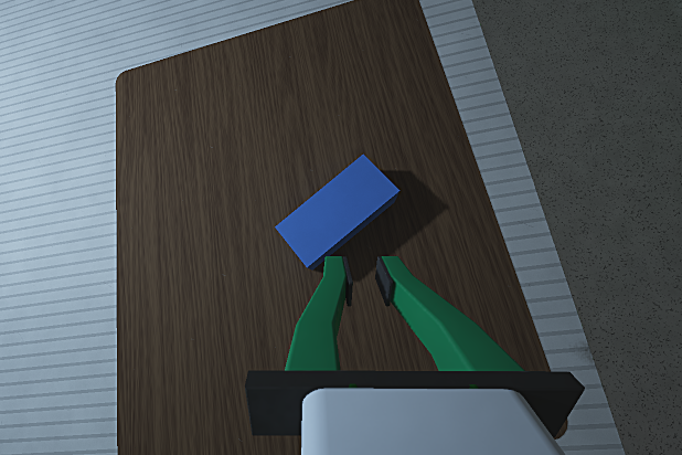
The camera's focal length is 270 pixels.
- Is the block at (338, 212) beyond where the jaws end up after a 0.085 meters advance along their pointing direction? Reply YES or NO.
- YES.
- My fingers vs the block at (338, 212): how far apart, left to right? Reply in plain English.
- With respect to the gripper tips, the lateral displacement of the block at (338, 212) is 0.002 meters to the left.
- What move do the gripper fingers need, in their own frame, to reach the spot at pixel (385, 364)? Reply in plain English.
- The end effector reaches the spot at pixel (385, 364) with its fingertips after moving 0.043 meters to the right, 0.138 meters down and 0.048 meters forward.
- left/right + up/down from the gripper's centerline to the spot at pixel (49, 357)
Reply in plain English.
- In the plane normal to the approach direction, the tool must move to align with the spot at pixel (49, 357) by 0.327 meters to the left and 0.181 meters down.
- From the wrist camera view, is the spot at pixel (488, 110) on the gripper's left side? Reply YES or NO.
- NO.
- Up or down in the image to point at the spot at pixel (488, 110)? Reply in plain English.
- In this camera frame, the fingers aim at the spot at pixel (488, 110) once they move up.
